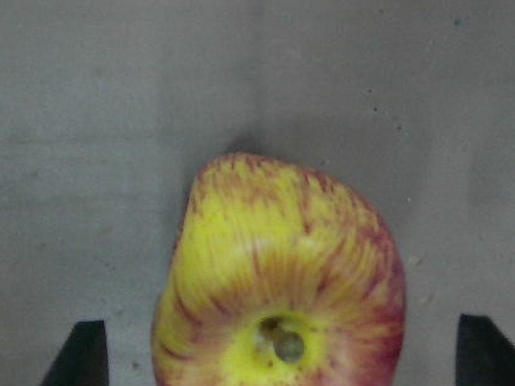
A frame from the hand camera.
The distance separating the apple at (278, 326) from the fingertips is 35 millimeters.
